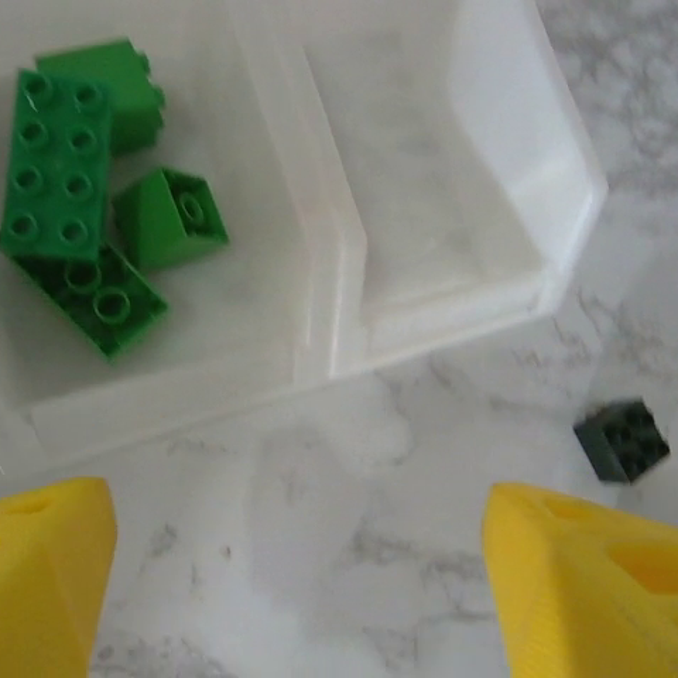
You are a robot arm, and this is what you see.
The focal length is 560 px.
left or right to line up w/ the green lego seen at (115, 64)?
Answer:
left
Fingertips to the green brick seen at (168, 215): how far? A rough figure will do.
Answer:
approx. 15 cm
How far away along the pointing direction is the green lego seen at (115, 64) from the gripper fingertips? A rough figure will do.
Answer:
approx. 17 cm
